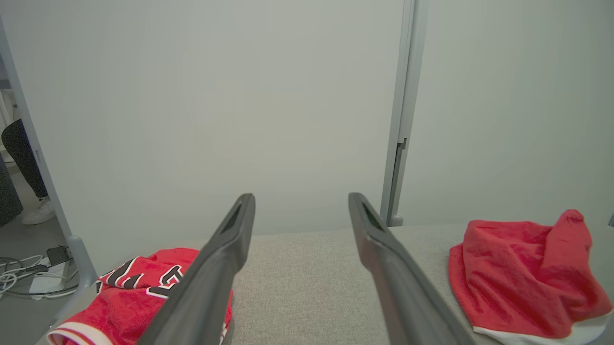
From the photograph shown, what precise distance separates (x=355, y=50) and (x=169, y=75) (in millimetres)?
470

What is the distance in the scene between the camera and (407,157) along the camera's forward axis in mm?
737

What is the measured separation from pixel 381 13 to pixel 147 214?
84.0cm

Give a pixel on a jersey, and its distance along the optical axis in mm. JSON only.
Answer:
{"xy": [129, 293], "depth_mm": 216}

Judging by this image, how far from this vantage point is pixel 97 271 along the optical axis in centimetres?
72.1

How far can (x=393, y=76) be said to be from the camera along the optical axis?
64.8 centimetres

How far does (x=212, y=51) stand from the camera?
0.570 meters

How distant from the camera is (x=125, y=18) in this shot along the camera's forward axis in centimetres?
52.1

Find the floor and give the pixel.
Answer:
(24, 285)

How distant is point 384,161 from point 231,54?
513 millimetres

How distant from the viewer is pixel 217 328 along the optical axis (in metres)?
0.064

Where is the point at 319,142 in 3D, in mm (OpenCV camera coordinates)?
(37, -77, 679)

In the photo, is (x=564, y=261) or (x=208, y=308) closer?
(x=208, y=308)

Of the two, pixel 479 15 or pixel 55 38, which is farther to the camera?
pixel 479 15

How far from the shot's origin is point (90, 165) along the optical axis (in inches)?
24.23

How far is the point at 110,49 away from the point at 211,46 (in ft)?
0.769

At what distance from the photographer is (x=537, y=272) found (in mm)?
243

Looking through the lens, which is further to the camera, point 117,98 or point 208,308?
point 117,98

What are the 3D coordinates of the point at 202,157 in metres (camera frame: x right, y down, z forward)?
(-0.284, -0.033, 0.649)
